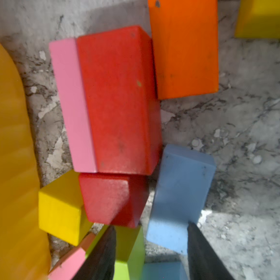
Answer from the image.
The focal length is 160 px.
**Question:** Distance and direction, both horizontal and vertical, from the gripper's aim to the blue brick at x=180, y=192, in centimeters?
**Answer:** right 1.5, up 2.3

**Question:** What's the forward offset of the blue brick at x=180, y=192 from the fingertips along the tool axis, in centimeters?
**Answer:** 0.8

